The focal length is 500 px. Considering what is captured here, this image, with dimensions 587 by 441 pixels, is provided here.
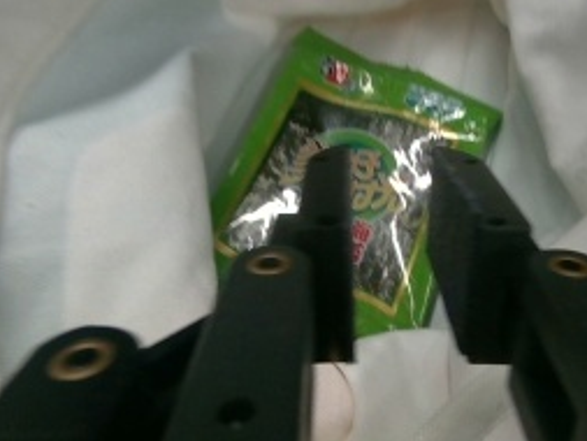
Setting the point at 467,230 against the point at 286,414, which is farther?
the point at 467,230

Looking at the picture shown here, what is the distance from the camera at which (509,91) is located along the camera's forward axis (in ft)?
0.812

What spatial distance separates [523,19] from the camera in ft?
0.694

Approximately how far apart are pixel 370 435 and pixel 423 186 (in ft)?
0.369

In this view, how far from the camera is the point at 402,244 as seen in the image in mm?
216

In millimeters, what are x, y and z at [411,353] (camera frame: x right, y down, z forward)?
(44, 49, 184)

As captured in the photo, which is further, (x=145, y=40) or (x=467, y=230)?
(x=145, y=40)

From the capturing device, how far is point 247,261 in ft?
0.258

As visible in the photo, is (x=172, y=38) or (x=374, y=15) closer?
(x=172, y=38)

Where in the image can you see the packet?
[358, 172]

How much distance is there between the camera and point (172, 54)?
0.211m

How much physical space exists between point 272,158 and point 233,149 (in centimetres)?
1.9

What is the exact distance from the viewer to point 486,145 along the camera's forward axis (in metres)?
0.236

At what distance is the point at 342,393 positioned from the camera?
0.168 metres

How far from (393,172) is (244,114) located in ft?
0.251

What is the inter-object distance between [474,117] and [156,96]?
5.70 inches

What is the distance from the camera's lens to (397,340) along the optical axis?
189 millimetres

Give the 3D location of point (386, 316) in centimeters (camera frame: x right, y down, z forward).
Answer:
(3.8, 3.9, 20.2)
